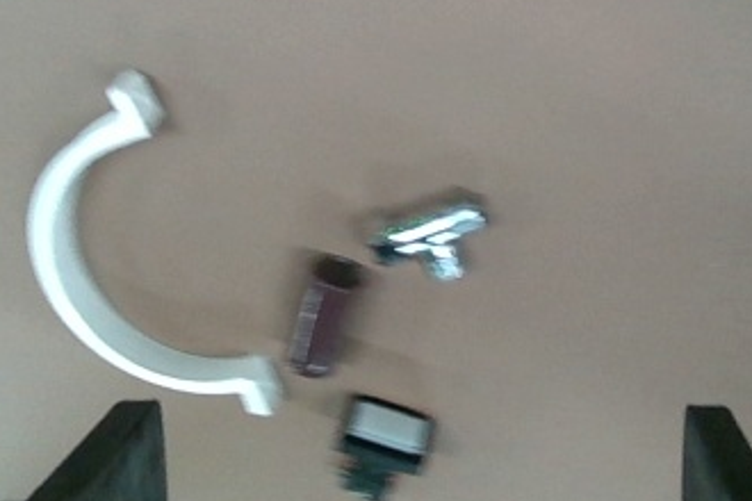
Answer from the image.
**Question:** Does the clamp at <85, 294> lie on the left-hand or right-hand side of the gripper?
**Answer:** Left.

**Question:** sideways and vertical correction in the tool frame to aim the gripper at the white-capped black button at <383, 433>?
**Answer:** Left by 4.3 centimeters and down by 13.9 centimeters.

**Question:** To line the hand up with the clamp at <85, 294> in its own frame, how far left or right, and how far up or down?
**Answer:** Left by 20.8 centimeters and down by 6.2 centimeters.

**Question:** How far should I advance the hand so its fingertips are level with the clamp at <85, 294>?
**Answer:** 31.8 centimeters.

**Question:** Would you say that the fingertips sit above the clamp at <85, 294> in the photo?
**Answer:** No.

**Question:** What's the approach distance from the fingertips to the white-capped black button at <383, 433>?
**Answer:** 31.3 centimeters.

